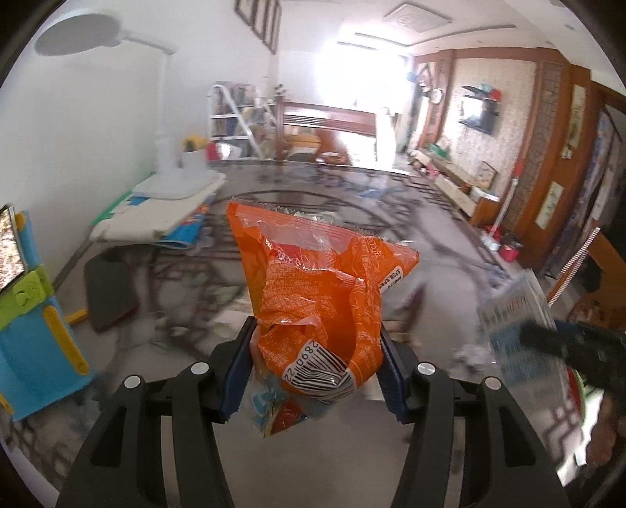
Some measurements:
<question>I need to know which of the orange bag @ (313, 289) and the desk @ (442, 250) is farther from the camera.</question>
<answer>The desk</answer>
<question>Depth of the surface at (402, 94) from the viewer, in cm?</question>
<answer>378 centimeters</answer>
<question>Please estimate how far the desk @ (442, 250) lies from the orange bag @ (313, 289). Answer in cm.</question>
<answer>40 centimeters</answer>
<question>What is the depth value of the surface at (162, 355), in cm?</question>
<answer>21 centimeters</answer>
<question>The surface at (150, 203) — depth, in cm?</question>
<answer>39 centimeters</answer>
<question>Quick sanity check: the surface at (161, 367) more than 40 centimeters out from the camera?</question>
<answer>No</answer>
